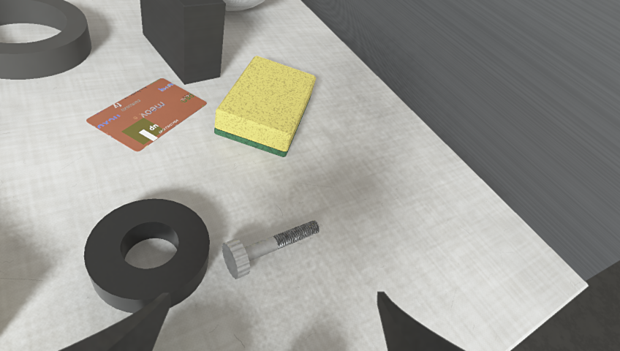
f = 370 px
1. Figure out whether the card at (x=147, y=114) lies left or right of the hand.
left
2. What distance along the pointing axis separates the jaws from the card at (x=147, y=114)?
about 211 millimeters
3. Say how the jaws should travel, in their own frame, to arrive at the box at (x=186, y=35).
left 90 millimeters; up 106 millimeters; forward 232 millimeters
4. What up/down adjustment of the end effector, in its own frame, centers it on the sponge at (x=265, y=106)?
up 47 millimeters
